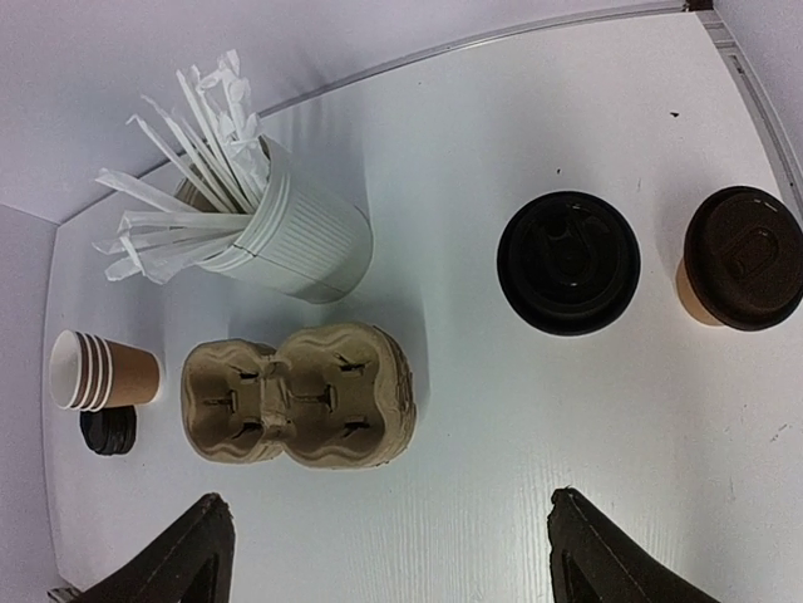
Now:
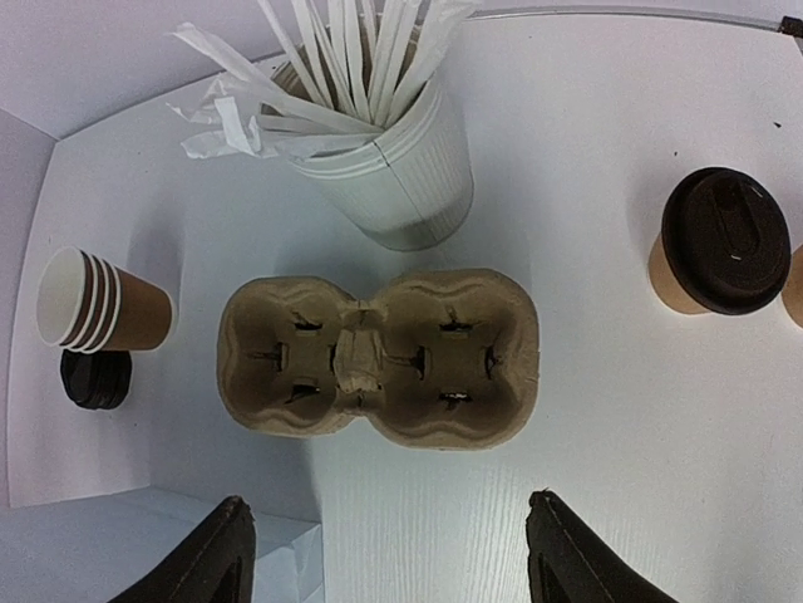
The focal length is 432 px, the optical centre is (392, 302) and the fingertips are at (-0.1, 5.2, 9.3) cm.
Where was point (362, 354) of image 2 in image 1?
[271, 397]
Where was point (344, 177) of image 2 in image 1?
[231, 268]
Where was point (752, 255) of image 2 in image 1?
[583, 276]
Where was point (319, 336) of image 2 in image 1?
[256, 382]
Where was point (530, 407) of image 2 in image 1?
[398, 432]
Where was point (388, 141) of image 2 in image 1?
[247, 239]
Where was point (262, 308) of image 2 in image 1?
[209, 365]
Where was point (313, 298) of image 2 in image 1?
[240, 355]
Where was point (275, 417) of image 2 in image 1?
[223, 450]
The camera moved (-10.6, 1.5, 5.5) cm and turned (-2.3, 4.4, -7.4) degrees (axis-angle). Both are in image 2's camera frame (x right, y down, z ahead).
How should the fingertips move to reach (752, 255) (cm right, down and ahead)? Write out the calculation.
In image 1: (583, 276)
Lens distortion: too large to triangulate
Depth ≈ 17.9 cm
Right of the camera ≈ 19.7 cm
Down from the camera ≈ -2.6 cm
From the fingertips = (right, down, depth) - fingertips = (19.7, -2.6, 17.9) - (-0.1, 5.2, 9.3) = (19.8, -7.8, 8.6) cm
Would closing now pinch that exact spot? no
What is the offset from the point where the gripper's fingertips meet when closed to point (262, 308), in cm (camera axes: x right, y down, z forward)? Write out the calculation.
In image 1: (209, 365)
Lens distortion: too large to triangulate
Depth ≈ 30.0 cm
Right of the camera ≈ -9.3 cm
Down from the camera ≈ 0.4 cm
From the fingertips = (right, down, depth) - fingertips = (-9.3, 0.4, 30.0) - (-0.1, 5.2, 9.3) = (-9.2, -4.8, 20.7) cm
Would closing now pinch that exact spot? no
